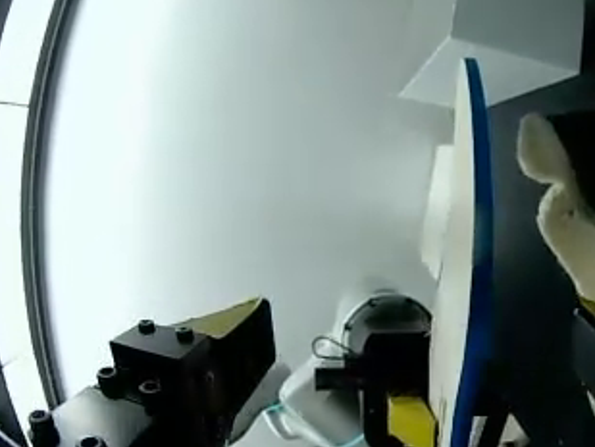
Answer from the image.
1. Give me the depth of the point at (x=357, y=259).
Approximately 162.3cm.
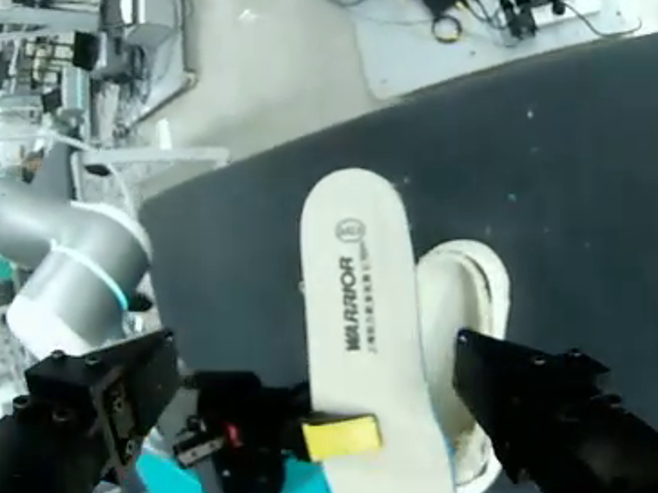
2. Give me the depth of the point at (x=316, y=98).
Approximately 126.2cm.
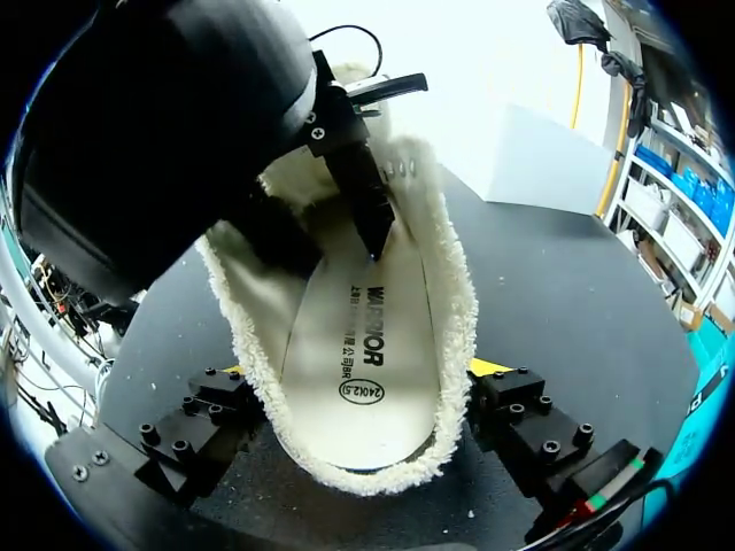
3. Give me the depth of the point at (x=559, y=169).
Approximately 25.2cm.
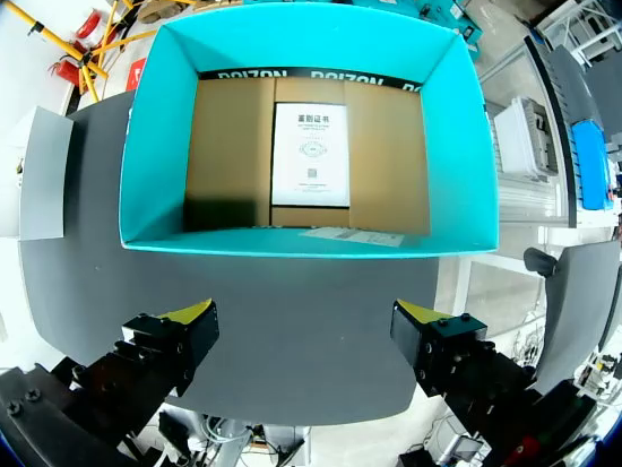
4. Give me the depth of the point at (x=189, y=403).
Approximately 36.2cm.
